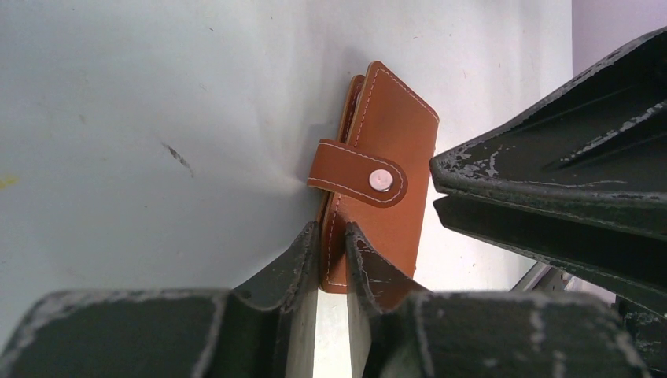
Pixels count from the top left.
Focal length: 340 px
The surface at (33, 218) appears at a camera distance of 89 mm.
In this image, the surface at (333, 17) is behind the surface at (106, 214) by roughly 63 mm.
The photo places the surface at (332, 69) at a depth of 163 mm.
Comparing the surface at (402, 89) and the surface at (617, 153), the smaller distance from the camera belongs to the surface at (617, 153).
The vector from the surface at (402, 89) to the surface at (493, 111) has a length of 177 mm.
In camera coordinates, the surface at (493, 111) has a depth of 304 mm.
